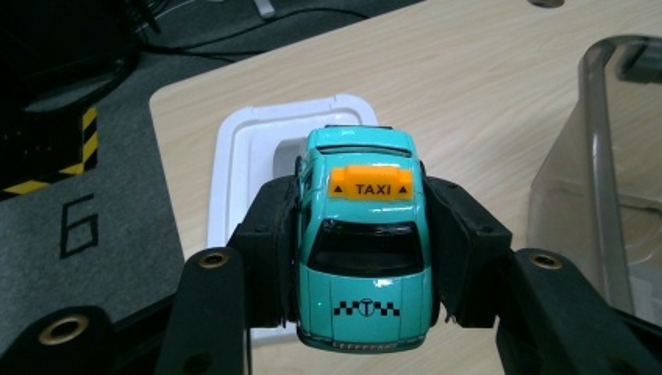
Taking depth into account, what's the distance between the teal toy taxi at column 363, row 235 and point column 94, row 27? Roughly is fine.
163 cm or so.
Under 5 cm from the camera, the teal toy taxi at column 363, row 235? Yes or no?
no
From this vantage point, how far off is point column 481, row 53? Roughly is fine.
That's 41 cm.
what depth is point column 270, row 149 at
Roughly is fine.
Point column 270, row 149 sits about 34 cm away.
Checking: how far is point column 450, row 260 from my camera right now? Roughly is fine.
Maybe 8 cm.
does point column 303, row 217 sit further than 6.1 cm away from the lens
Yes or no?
yes
